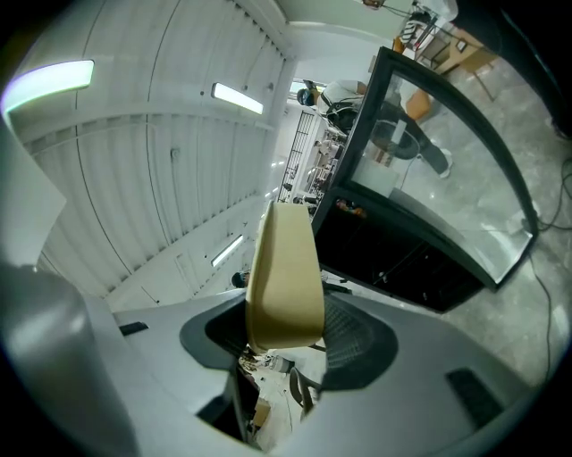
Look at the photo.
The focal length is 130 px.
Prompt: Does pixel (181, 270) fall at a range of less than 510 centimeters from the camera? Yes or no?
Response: Yes.

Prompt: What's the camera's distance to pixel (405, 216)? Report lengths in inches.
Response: 11 inches.

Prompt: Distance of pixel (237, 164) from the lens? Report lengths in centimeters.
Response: 259 centimeters.

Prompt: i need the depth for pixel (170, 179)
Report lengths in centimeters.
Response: 137 centimeters.

